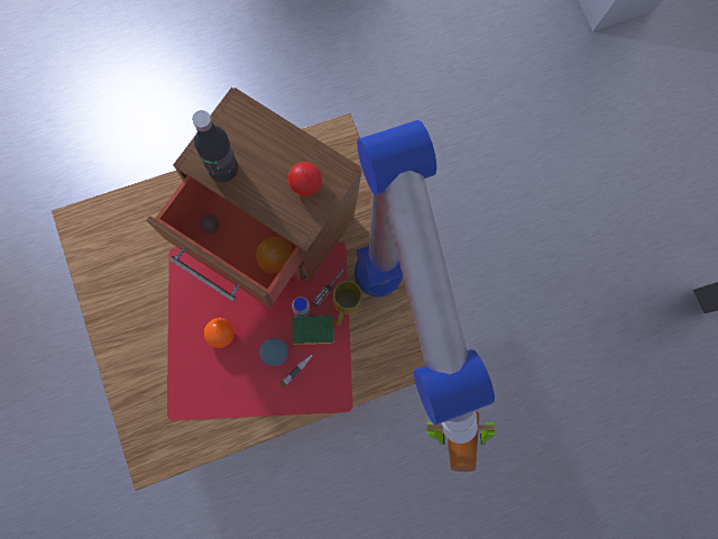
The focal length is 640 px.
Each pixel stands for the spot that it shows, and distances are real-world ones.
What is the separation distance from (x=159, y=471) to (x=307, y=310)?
0.505m

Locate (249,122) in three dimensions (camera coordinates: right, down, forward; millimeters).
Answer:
(-221, -295, 1297)

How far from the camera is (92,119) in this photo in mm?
2363

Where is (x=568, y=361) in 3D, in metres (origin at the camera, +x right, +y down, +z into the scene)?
(0.743, 0.325, 2.284)

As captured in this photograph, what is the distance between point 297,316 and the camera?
1549 mm

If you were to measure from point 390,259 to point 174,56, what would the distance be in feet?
5.023

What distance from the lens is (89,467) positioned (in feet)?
6.982

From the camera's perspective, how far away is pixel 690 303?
2350mm

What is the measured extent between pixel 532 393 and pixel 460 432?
3.996ft

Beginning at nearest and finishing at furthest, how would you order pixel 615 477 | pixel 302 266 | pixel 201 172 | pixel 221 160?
pixel 221 160 < pixel 201 172 < pixel 302 266 < pixel 615 477

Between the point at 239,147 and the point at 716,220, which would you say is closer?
the point at 239,147

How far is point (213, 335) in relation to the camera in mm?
1496

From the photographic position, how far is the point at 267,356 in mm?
1495

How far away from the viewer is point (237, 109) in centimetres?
130.2

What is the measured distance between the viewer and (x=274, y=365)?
1.511 meters

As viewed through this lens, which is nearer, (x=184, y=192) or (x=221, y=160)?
(x=221, y=160)

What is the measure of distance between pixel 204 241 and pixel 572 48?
181.0cm
